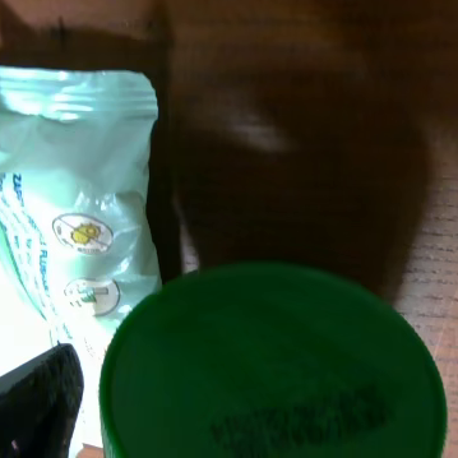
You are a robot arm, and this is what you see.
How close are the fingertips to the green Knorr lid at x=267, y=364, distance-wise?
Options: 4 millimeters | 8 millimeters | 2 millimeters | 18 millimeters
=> 18 millimeters
